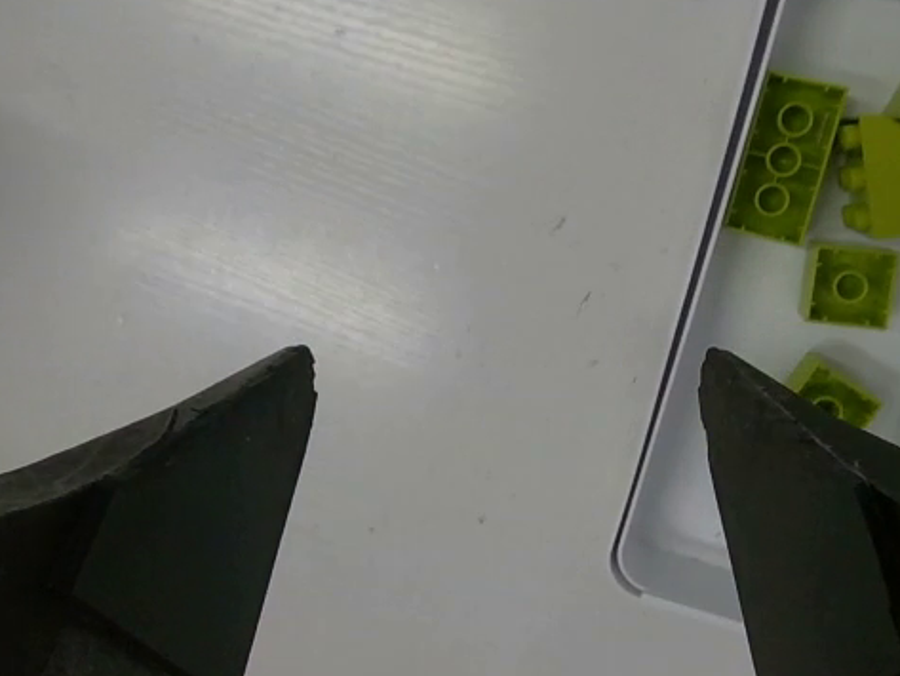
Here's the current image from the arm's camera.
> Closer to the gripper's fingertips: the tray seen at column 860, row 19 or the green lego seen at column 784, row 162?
The green lego
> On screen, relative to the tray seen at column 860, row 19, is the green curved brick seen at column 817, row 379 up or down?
Down
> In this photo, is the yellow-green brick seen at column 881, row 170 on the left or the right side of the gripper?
Right
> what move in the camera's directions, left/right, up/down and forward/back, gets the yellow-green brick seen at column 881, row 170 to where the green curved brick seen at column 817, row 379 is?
Left 13 millimetres / down 82 millimetres / forward 31 millimetres
